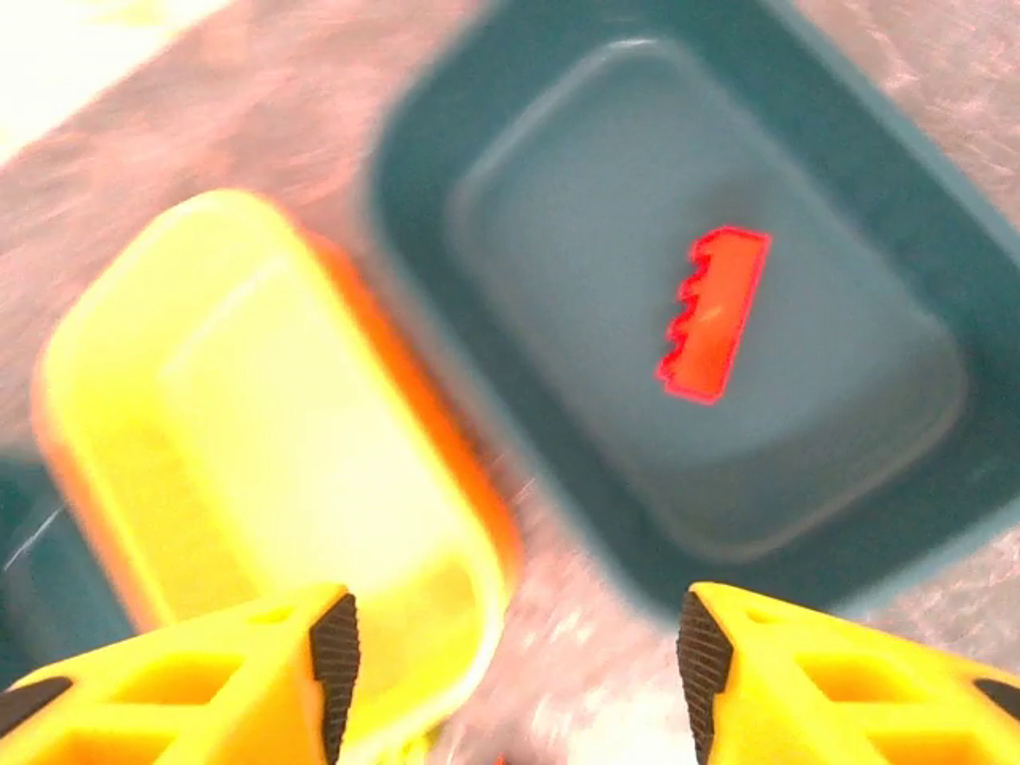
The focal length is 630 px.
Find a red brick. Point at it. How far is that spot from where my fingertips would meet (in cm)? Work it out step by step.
Where the fingertips would meet: at (519, 611), depth ≈ 9.3 cm
Red brick: at (714, 313), depth ≈ 23.6 cm
Forward = object depth − fingertip depth = 23.6 − 9.3 = 14.3 cm
Right of the fingertips ≈ 7.5 cm
Down from the fingertips ≈ -5.9 cm
Total distance = √(forward² + right² + down²) = √(14.3² + 7.5² + (-5.9)²) = 17.2 cm
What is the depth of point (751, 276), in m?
0.232
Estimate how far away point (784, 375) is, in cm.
25.6
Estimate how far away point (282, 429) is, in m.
0.336
